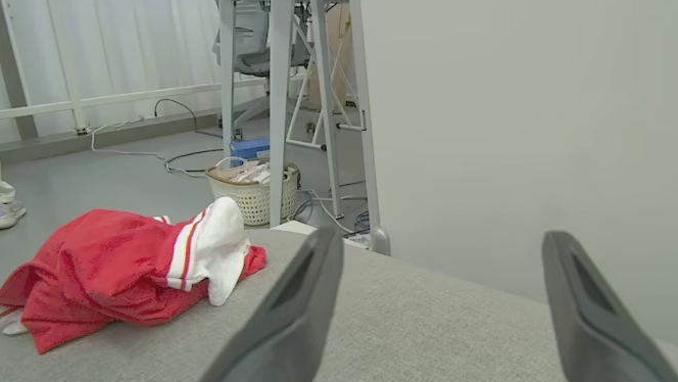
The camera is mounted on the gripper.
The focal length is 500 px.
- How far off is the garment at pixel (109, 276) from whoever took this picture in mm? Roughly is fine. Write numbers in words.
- four hundred four millimetres
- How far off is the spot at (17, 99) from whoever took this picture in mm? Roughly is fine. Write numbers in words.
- two thousand seven hundred thirty-nine millimetres
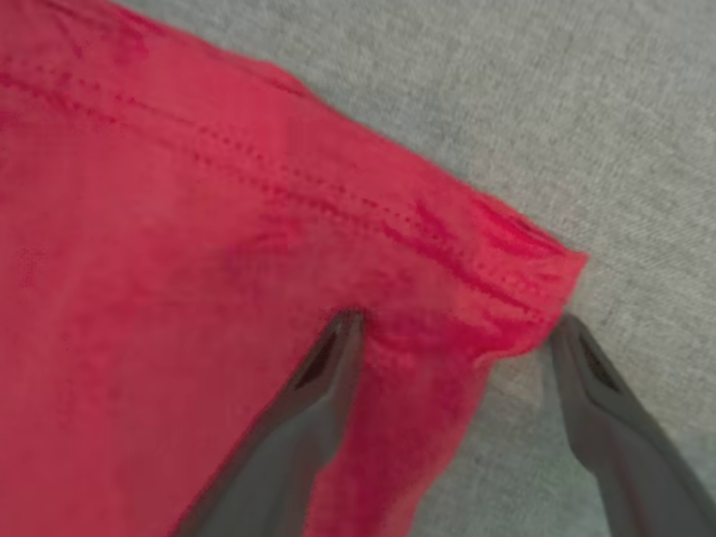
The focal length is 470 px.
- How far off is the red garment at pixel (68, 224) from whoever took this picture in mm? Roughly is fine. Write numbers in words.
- one hundred twenty-nine millimetres
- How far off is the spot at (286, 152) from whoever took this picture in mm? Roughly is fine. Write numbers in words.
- one hundred nineteen millimetres
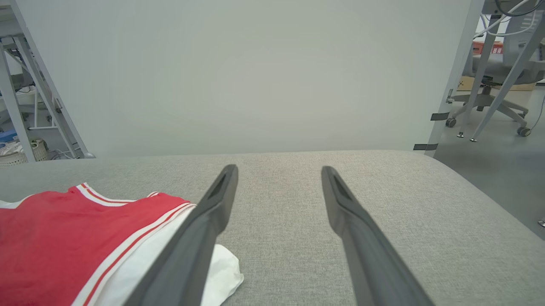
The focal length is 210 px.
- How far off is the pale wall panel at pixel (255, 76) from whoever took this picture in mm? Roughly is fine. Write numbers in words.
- five hundred sixty-six millimetres
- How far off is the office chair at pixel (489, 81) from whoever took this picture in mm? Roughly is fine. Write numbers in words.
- one thousand three hundred six millimetres
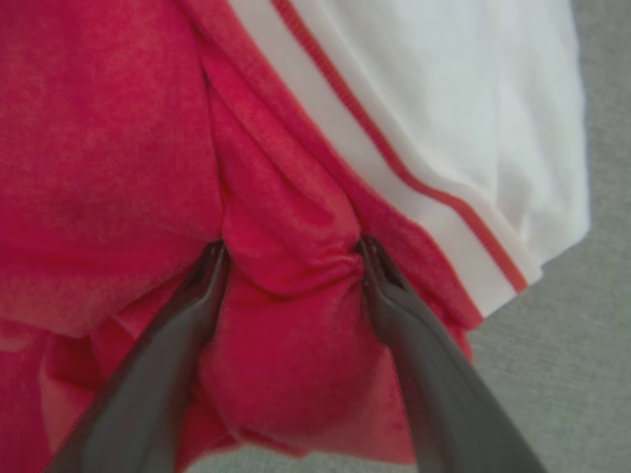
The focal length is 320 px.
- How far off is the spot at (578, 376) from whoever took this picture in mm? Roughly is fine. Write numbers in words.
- one hundred four millimetres
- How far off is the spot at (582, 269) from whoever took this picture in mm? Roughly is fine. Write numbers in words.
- ninety-eight millimetres
